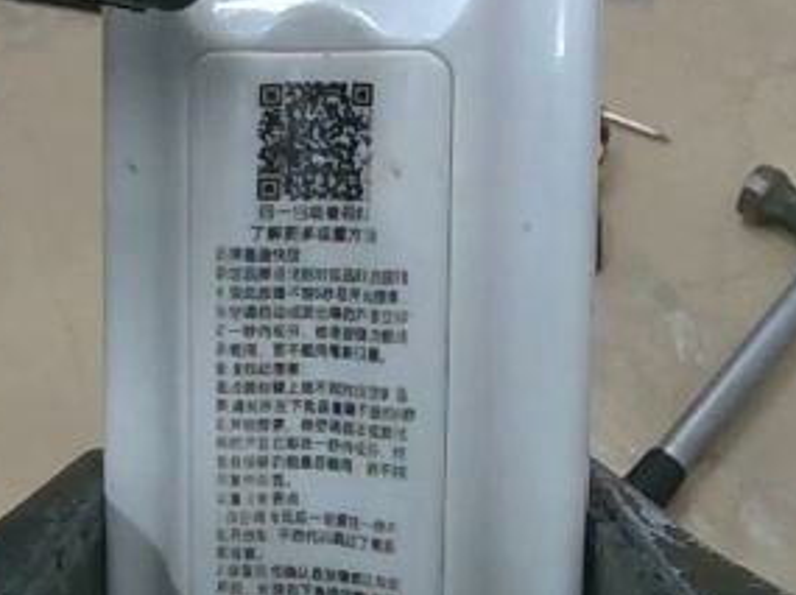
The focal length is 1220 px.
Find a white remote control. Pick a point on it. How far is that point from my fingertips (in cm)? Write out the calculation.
Where the fingertips would meet: pixel (347, 486), depth ~ 14.8 cm
White remote control: pixel (344, 113), depth ~ 10.8 cm
Ahead = object depth - fingertip depth = 10.8 - 14.8 = -4.0 cm
Right of the fingertips ~ 0.0 cm
Down from the fingertips ~ -4.0 cm
Straight-line distance = sqrt(ahead**2 + right**2 + down**2) = sqrt((-4.0)**2 + 0.0**2 + (-4.0)**2) = 5.7 cm
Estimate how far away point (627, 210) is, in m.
0.444
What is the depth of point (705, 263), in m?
0.424
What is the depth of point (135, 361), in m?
0.115
